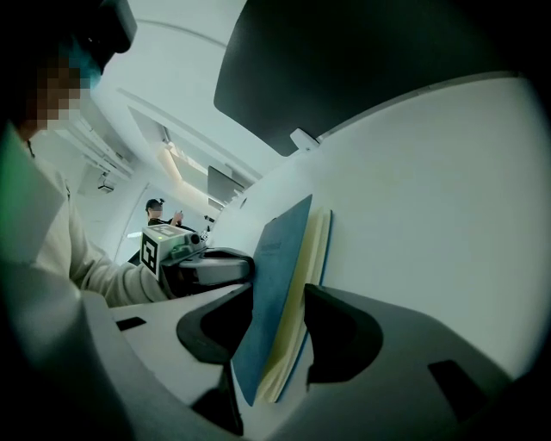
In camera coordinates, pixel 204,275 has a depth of 15.6 cm.
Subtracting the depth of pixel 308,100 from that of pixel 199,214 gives 219.0 cm.
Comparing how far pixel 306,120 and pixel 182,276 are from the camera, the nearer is pixel 182,276.
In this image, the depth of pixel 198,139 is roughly 55.3 cm.
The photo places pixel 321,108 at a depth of 18.3 cm.
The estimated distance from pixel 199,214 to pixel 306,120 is 269.2 cm.
